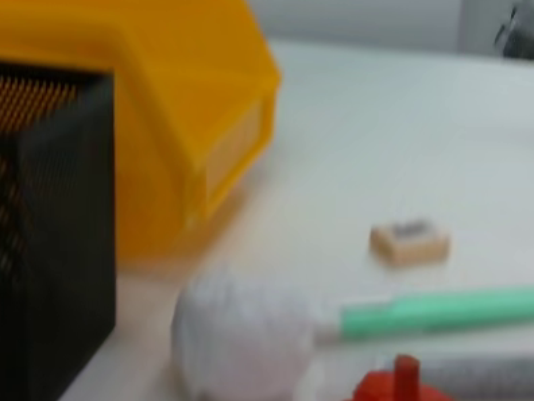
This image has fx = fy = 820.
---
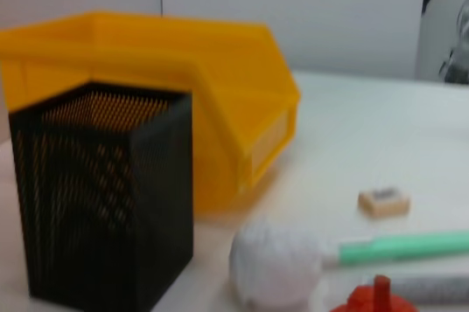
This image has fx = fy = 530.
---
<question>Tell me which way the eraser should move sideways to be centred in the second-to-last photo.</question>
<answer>Left</answer>
